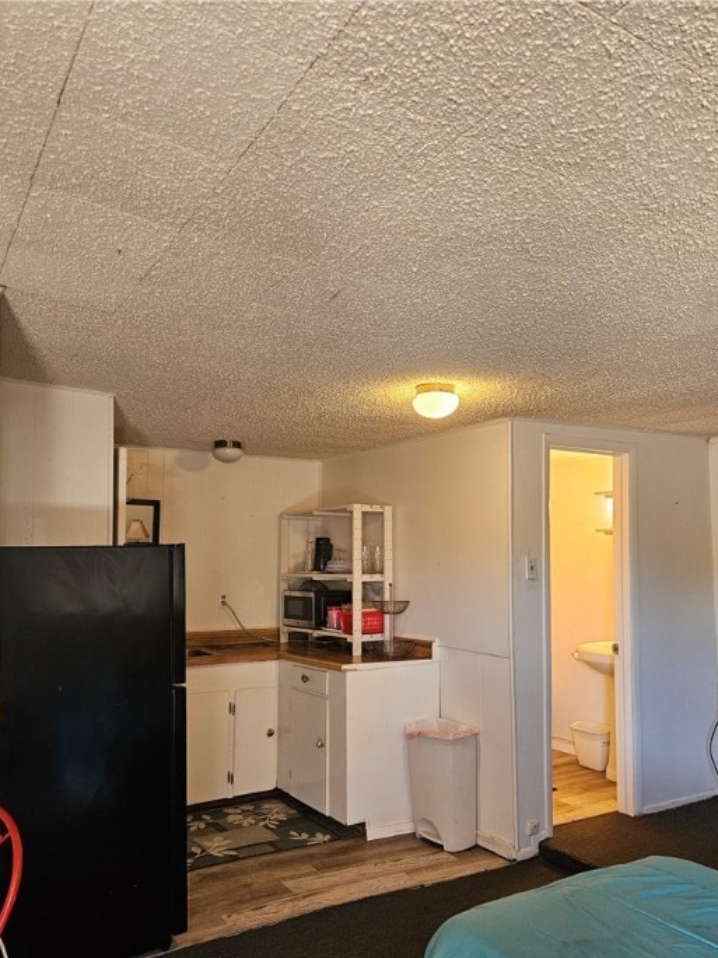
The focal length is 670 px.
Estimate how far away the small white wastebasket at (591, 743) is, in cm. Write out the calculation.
Endpoints: (590, 722), (590, 770)
Actual span ≈ 35.5 cm
Span in the image = 770 − 722 = 48 px
Distance = focal length × actual span / span in the image = 670 × 35.5 / 48 = 495.5 cm
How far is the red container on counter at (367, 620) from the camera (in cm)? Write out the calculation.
Endpoints: (340, 621), (383, 621)
Actual span ≈ 27.7 cm
Span in the image = 383 − 340 = 43 px
Distance = focal length × actual span / span in the image = 670 × 27.7 / 43 = 431.6 cm
